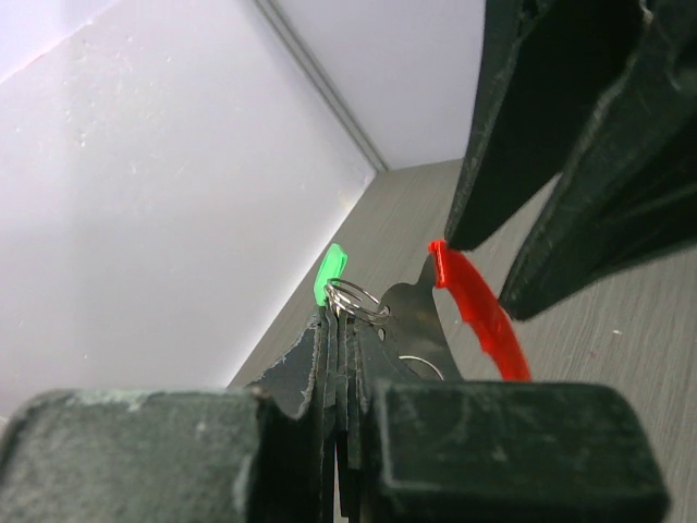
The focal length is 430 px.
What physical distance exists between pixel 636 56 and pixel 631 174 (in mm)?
25

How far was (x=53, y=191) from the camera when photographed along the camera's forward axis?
2.086ft

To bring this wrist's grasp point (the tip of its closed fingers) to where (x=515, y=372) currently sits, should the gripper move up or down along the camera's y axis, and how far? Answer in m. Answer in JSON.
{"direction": "down", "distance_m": 0.034}

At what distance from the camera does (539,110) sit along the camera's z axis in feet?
0.447

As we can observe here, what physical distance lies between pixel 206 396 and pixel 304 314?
789 mm

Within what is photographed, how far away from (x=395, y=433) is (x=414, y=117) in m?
0.912

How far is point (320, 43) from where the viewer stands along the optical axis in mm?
851

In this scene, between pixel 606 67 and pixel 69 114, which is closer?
pixel 606 67

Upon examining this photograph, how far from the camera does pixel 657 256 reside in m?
0.125

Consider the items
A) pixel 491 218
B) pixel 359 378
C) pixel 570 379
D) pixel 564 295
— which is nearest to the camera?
pixel 359 378

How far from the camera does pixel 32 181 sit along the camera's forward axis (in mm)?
617

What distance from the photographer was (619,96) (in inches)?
3.76

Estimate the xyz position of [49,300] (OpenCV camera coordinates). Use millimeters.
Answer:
(-450, 54, 635)

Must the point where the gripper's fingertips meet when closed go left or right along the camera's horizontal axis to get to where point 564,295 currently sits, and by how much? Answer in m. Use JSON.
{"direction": "right", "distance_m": 0.069}

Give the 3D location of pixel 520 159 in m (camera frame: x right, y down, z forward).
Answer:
(0.058, -0.036, 0.145)

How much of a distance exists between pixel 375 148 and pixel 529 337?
25.49 inches

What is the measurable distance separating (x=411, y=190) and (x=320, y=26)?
1.193 ft

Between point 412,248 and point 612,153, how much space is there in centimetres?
65.6

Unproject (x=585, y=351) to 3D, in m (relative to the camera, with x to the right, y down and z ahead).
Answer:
(0.250, 0.093, 0.449)

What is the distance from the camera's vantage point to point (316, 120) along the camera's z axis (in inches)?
37.09

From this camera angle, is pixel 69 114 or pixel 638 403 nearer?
pixel 638 403

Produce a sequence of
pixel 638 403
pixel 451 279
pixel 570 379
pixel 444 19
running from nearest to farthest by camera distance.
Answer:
pixel 451 279 < pixel 638 403 < pixel 570 379 < pixel 444 19

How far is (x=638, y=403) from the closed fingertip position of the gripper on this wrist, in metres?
0.374

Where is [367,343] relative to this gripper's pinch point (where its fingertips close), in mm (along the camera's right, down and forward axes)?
(8, 1, -45)

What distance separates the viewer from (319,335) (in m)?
0.111

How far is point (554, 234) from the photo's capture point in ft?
0.373

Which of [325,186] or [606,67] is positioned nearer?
[606,67]
